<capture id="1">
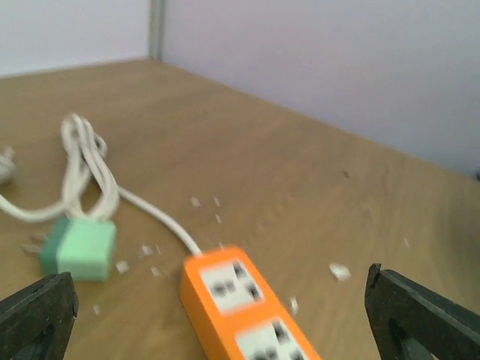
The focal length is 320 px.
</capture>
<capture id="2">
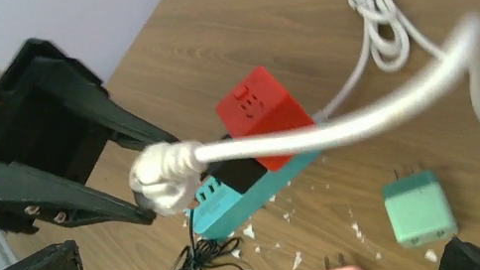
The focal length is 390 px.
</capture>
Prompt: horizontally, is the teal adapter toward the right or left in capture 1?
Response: Left

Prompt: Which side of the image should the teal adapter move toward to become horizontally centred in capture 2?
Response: Left

